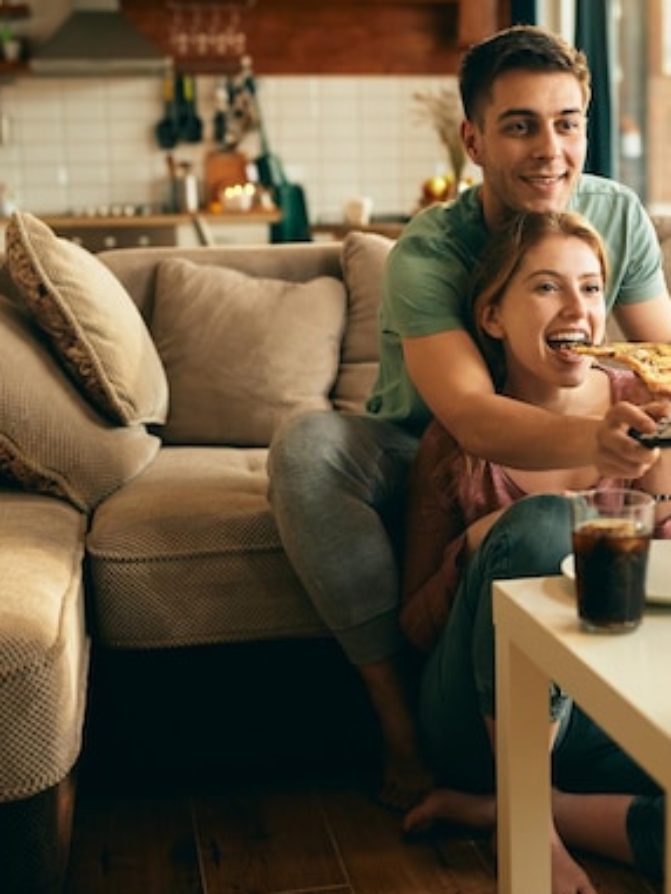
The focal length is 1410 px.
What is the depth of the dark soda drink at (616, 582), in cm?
133.7
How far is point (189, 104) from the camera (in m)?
7.625
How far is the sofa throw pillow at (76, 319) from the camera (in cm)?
243.4
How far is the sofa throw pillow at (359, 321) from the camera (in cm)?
290.4
